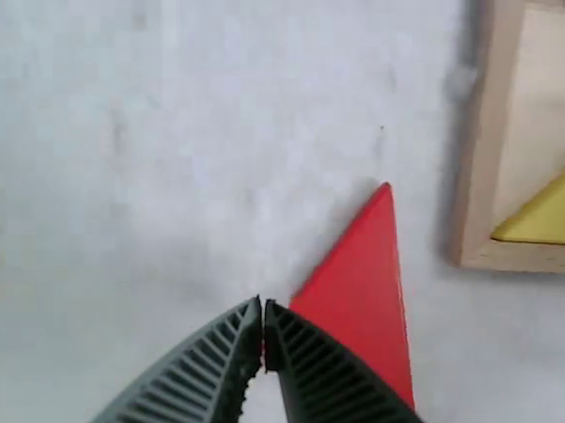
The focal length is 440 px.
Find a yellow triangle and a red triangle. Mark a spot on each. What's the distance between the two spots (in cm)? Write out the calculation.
Yellow triangle: pixel (562, 215), depth ≈ 14.3 cm
Red triangle: pixel (351, 297), depth ≈ 14.0 cm
Gap in the image plane ≈ 7.3 cm
Depth gap = 14.3 − 14.0 = 0.3 cm
Straight-line distance = √(gap in the image plane² + depth gap²) = √(7.3² + 0.3²) = 7.3 cm
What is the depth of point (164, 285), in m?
0.143
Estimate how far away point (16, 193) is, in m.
0.139
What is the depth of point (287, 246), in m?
0.143
